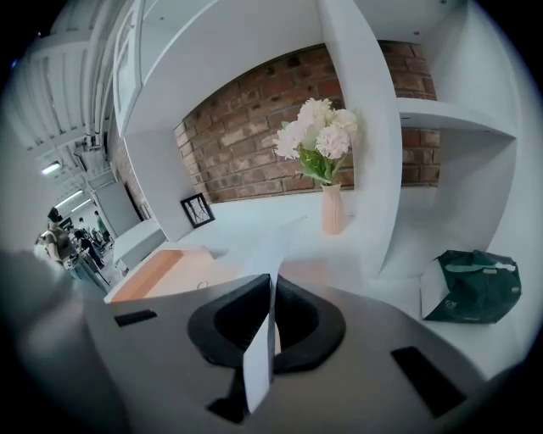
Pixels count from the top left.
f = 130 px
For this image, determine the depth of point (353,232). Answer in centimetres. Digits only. 30.0
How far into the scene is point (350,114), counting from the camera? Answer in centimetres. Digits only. 13.7
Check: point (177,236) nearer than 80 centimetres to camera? yes
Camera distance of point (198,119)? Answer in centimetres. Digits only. 47.1
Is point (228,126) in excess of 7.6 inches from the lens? yes
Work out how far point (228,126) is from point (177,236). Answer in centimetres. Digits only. 53.4
